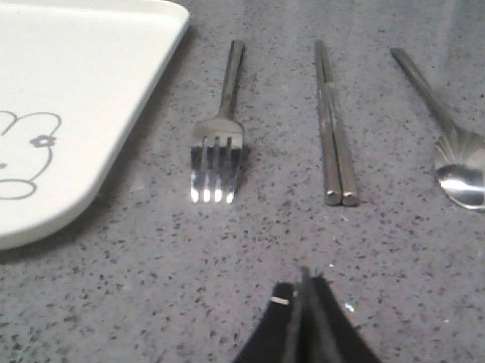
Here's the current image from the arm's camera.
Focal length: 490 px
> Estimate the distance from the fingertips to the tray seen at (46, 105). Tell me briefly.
214 millimeters from the fingertips.
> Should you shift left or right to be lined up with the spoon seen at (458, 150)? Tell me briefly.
I'd say right.
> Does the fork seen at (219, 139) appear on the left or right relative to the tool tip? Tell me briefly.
The answer is left.
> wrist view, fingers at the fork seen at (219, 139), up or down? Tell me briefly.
Head up to aim at the fork seen at (219, 139).
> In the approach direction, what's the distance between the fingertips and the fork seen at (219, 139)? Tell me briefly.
About 121 millimeters, forward only.
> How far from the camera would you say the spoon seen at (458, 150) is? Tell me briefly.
I'd say 252 millimeters.
